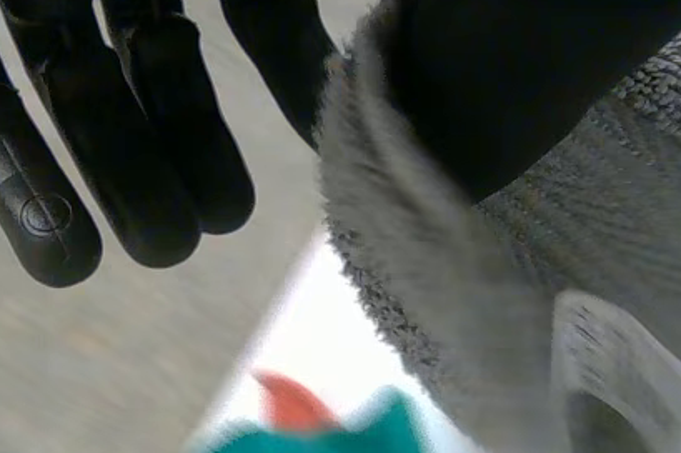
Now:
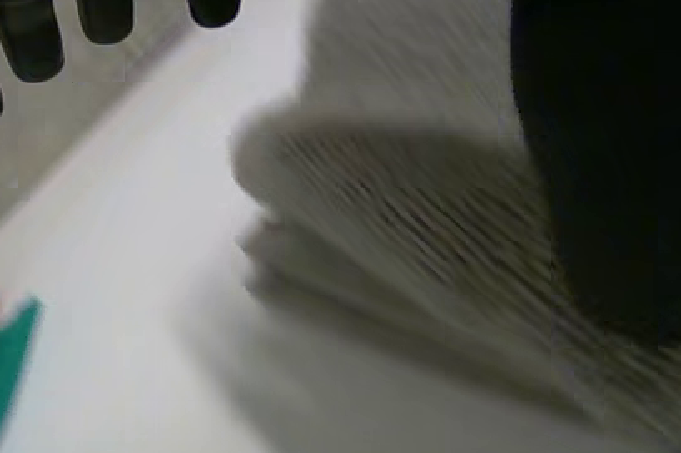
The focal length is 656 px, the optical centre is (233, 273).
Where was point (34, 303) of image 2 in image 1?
[398, 395]
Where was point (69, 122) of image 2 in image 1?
[303, 220]
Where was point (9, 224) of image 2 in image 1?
[273, 332]
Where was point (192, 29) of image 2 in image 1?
hidden
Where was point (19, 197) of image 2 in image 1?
[271, 304]
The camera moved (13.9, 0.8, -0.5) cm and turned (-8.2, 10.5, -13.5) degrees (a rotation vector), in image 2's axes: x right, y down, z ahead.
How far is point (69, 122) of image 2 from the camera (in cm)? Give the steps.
In image 1: (303, 220)
Lens distortion: small
Without the rotation = (303, 220) rotated by (8.2, -10.5, 13.5) degrees = (205, 129)
Parallax in x = 205 − 69 = 136 px
Pixels from centre = 205 − 233 = -28 px
Depth = (focal length × move right − pixels from centre × move ahead) / parallax = (656 × 13.9 − (-28) × (-0.5)) / 136 = (9118.4 − 14) / 136 = 9104.4 / 136 = 66.9 cm
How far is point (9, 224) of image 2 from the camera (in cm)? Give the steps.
In image 1: (273, 332)
Lens distortion: small
Without the rotation = (273, 332) rotated by (8.2, -10.5, 13.5) degrees = (149, 232)
Parallax in x = 149 − 9 = 140 px
Pixels from centre = 149 − 233 = -84 px
Depth = (focal length × move right − pixels from centre × move ahead) / parallax = (656 × 13.9 − (-84) × (-0.5)) / 140 = (9118.4 − 42) / 140 = 9076.4 / 140 = 64.8 cm
